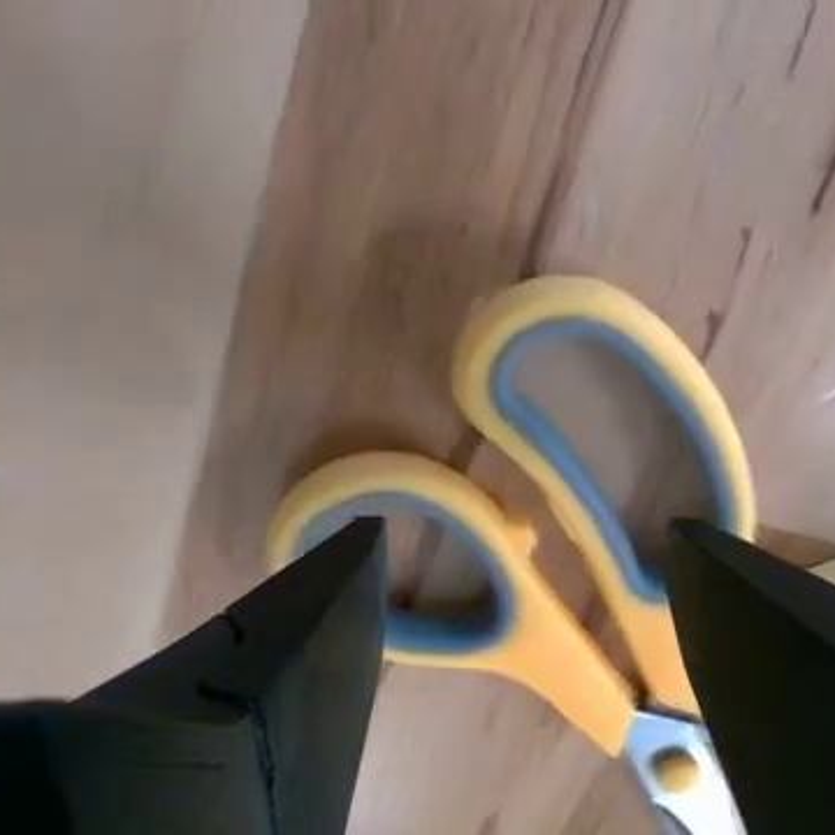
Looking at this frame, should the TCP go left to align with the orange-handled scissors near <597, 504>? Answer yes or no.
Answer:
no
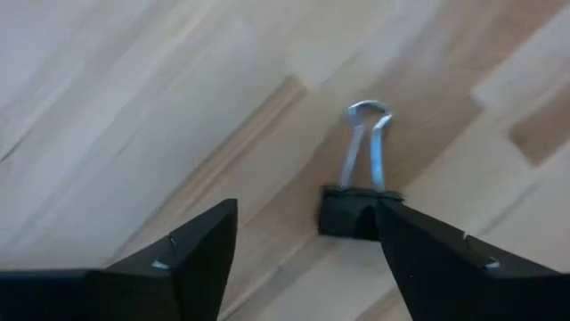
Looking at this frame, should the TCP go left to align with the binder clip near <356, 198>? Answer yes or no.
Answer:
no
